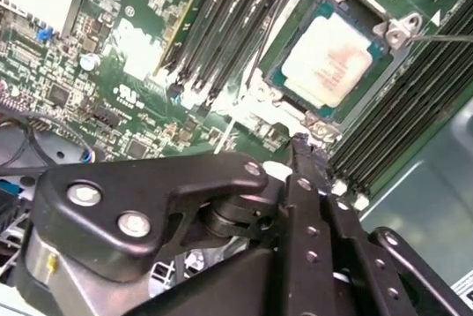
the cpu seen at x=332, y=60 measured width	4.3 cm
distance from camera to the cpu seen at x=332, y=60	20.4 cm
